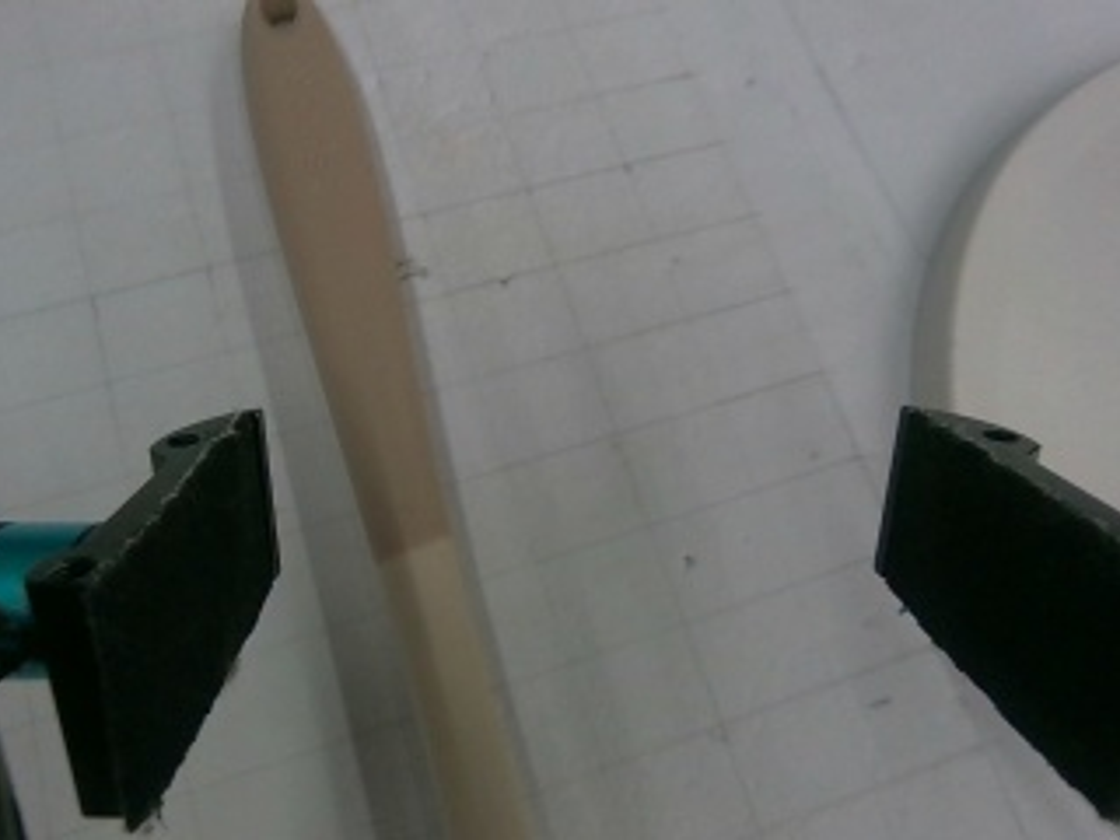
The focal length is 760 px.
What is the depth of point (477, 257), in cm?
16.3
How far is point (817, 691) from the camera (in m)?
0.143
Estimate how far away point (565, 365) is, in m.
0.158
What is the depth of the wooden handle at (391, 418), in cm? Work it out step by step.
Physical size ≈ 1.7 cm
Edges: (338, 432), (426, 409)
Apparent size = √((426 − 338)² + (432 − 409)²) = 91 px
Depth = focal length × physical size ÷ apparent size = 760 × 1.7 ÷ 91 = 14.2 cm
